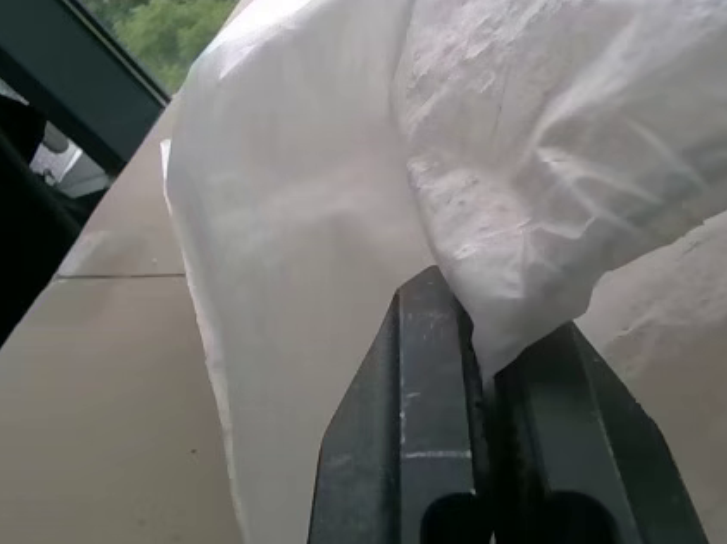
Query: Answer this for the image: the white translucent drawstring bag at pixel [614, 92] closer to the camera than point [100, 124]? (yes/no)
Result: yes
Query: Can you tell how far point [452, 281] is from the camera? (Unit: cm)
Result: 7.4 cm
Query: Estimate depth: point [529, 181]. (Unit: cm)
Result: 7.5 cm
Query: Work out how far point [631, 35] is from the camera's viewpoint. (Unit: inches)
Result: 3.0 in
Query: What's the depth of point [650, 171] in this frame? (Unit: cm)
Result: 6.7 cm
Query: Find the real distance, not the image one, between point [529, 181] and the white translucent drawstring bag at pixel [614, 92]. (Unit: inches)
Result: 0.5 in
